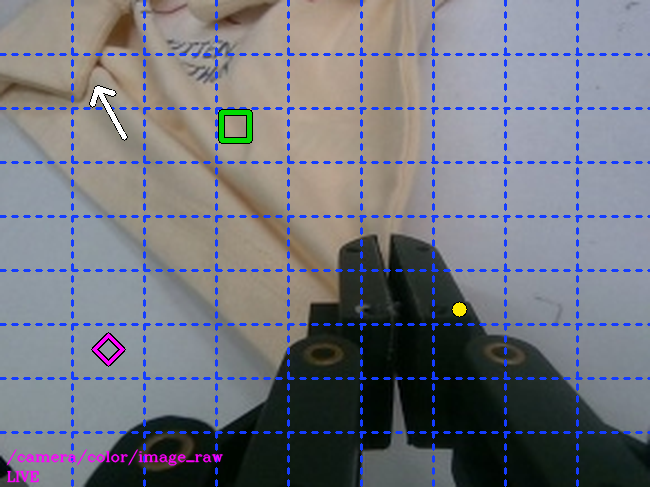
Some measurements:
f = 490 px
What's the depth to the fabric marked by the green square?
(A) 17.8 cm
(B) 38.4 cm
A
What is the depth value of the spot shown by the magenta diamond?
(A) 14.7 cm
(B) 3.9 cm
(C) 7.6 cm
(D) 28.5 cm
A
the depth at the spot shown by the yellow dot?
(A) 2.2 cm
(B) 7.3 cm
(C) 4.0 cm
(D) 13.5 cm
B
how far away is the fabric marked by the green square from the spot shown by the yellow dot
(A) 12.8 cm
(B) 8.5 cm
A
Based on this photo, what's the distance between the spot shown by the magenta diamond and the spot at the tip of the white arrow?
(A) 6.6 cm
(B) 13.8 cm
B
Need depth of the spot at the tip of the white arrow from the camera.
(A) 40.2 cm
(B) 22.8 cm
B
